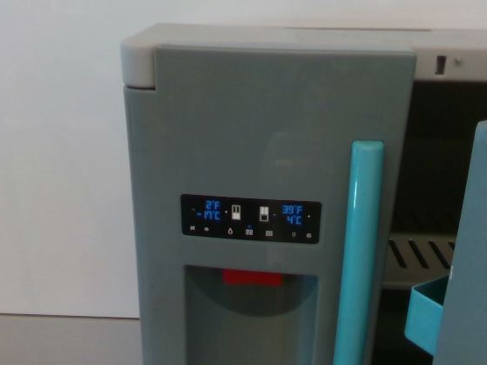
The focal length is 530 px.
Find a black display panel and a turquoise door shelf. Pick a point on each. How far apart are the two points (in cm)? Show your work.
Black display panel: pixel (250, 218), depth ≈ 34.2 cm
Turquoise door shelf: pixel (428, 312), depth ≈ 32.1 cm
Difference in the image plane ≈ 11.9 cm
Depth difference = 34.2 - 32.1 = 2.1 cm
Distance = √(difference in the image plane² + depth difference²) = √(11.9² + 2.1²) = 12.1 cm
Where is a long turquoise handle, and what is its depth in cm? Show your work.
Pixel: (355, 281)
Edges: (341, 280), (372, 282)
Span in the image = √((372 - 341)² + (282 - 280)²) = 31 px
Physical span ≈ 1.9 cm
Distance from the camera = focal length · physical span / span in the image = 530 · 1.9 / 31 = 32.5 cm
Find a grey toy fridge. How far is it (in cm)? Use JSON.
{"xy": [266, 114], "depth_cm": 31.4}
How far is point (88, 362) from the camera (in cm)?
65.4
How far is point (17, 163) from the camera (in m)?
0.575
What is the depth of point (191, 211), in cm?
34.2
